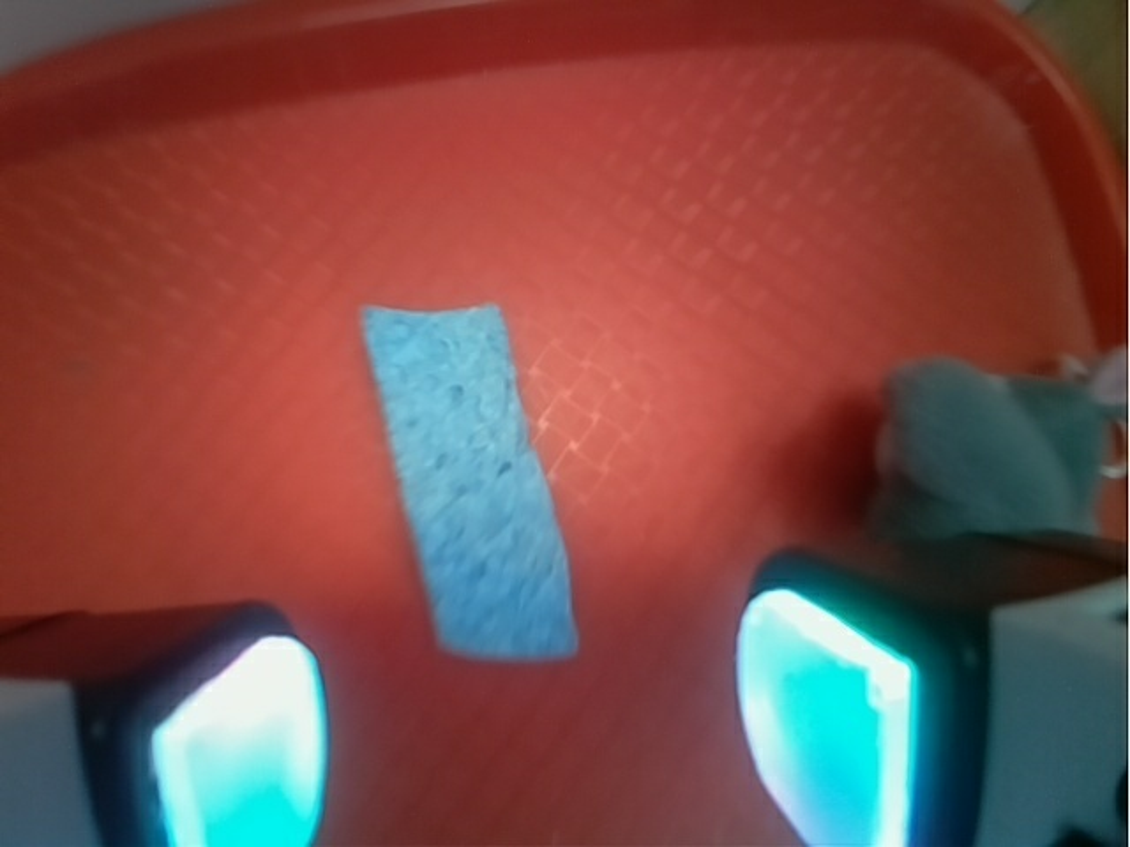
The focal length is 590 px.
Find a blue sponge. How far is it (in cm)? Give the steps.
Location: (477, 498)
Endpoints: (430, 313), (518, 658)
Apparent size = √((518 − 430)² + (658 − 313)²) = 356 px
Real size ≈ 6.6 cm
Depth = focal length × real size / apparent size = 590 × 6.6 / 356 = 10.9 cm
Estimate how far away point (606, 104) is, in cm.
13.9
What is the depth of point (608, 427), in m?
0.13
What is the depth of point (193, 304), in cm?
13.0
